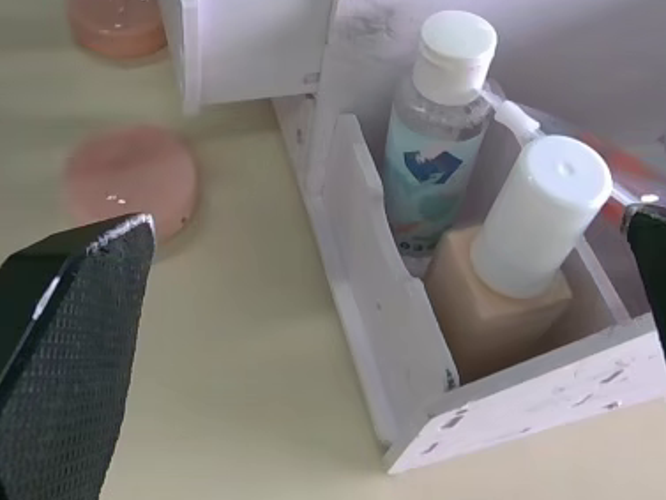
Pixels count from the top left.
Operator: Is it the white cap seen at column 559, row 184 or the beige bottle that's farther from the camera?
Robot: the beige bottle
Operator: Does the white cap seen at column 559, row 184 surpass 0.056 m in width? Yes or no?
Robot: no
